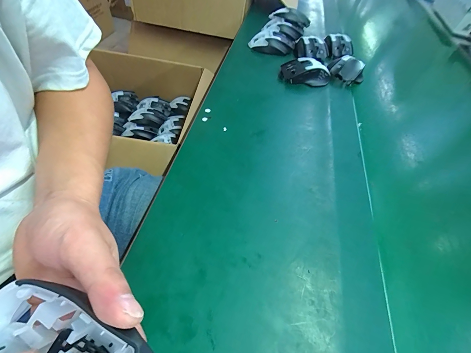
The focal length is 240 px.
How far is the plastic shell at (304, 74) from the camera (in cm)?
53.7
